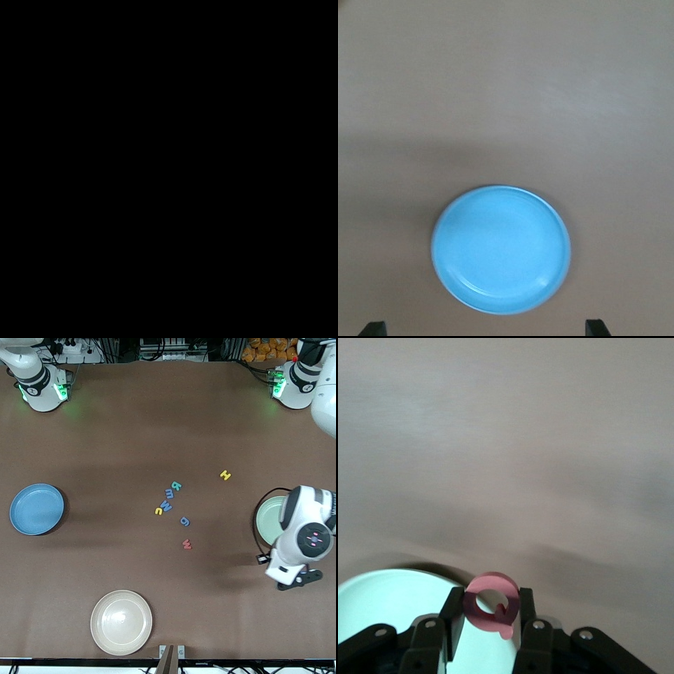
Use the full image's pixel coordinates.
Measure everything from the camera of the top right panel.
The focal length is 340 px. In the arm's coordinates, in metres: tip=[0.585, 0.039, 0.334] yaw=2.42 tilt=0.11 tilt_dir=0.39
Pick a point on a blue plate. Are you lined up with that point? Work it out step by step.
Blue plate: pixel (500, 249)
Spot straight below the gripper: (510, 195)
Gap right in the picture ≈ -0.015 m
Gap up in the picture ≈ -0.083 m
Picture right, in the arm's axes = (cos(yaw), sin(yaw)) = (cos(2.42), sin(2.42)) = (-0.751, 0.661)
Picture up, in the arm's axes = (-sin(yaw), cos(yaw)) = (-0.661, -0.751)
Move = gap right × picture right + gap up × picture up = -0.015 × (-0.751, 0.661) + (-0.083) × (-0.661, -0.751) = (0.066, 0.052) m
Goal = tip + move = (0.585, 0.039) + (0.066, 0.052) = (0.651, 0.091) m
Distance to move = √(0.066² + 0.052²) = 0.084 m
Lined up (within 0.02 m)? 0.084 ≥ 0.02, so no
